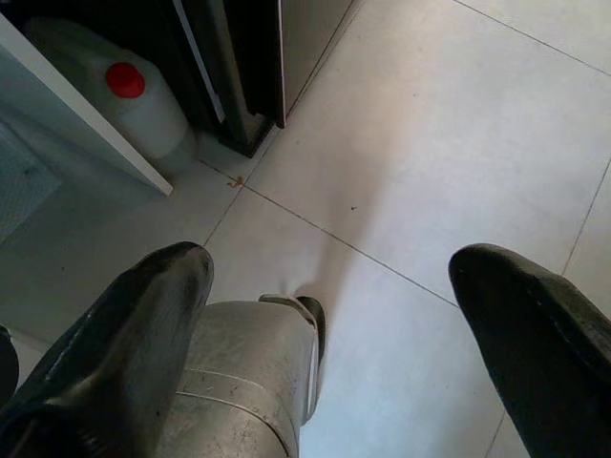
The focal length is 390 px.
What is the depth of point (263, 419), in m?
0.136
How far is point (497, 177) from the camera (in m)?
0.727
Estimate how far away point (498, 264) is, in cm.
8.3
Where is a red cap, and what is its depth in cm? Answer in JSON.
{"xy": [125, 95], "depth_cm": 48.1}
